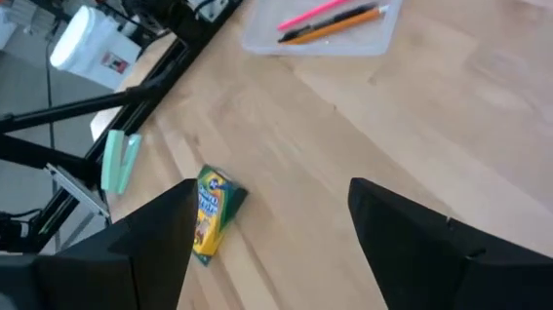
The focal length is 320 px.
Q: When listing objects in order starting from the image's left edge, does the black pen at pixel (294,33) come after or before the gripper?
A: after
Q: Suppose someone pokes the orange pen at pixel (372,14) so it slides right in the picture; does it go away from the centre or toward the centre of the frame?
A: away from the centre
